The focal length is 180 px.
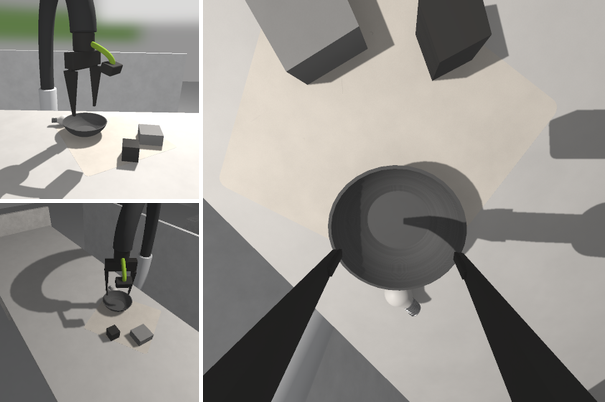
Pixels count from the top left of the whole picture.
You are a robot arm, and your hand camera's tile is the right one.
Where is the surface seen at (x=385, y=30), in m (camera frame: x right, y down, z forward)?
(-0.016, -0.145, 0.151)

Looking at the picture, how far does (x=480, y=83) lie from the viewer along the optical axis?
0.162 metres

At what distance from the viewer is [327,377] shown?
53.8cm

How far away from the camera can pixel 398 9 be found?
0.146 m

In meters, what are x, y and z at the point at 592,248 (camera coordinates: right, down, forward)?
(0.226, 0.057, 0.212)

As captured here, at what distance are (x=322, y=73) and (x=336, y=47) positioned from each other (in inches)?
1.22

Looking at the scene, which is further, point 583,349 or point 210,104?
point 583,349

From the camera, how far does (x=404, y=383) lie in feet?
0.953

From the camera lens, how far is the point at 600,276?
0.735 ft

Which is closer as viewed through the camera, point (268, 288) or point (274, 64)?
point (274, 64)

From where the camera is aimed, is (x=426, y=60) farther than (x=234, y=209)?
No

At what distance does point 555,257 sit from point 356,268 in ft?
0.778

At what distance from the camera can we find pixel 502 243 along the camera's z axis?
0.693 ft

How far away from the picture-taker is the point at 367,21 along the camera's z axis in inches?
5.87

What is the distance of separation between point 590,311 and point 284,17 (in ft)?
1.491

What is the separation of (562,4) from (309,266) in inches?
14.06

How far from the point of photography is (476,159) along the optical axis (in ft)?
0.598
